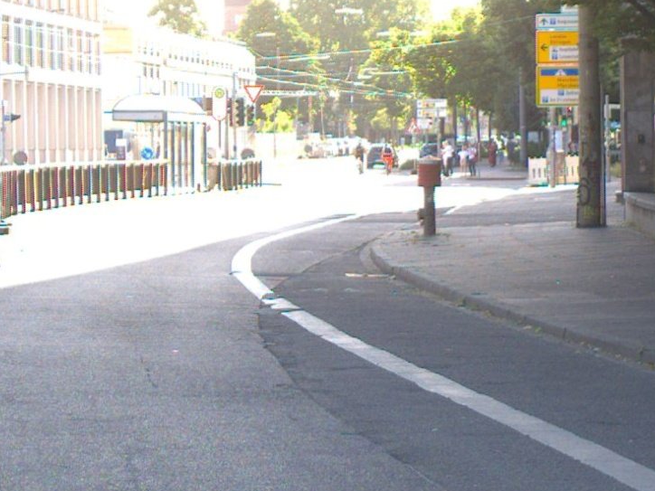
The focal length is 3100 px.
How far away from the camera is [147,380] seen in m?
20.0

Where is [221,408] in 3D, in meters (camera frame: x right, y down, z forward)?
(-0.63, 0.96, 18.28)

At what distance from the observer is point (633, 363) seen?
73.7ft

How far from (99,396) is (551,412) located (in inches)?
111

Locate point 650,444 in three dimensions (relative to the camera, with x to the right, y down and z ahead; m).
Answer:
(1.67, 1.03, 16.23)

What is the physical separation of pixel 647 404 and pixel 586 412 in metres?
0.89

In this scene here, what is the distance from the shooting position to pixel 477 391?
64.7 feet

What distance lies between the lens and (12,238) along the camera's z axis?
43.0m

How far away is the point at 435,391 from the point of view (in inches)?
776

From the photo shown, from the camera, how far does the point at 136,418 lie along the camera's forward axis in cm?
1746

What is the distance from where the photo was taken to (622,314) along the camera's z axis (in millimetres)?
27208

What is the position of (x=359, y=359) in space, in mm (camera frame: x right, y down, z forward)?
(232, 832, 22764)

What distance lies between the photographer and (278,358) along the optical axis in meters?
22.7

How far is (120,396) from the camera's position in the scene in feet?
62.0
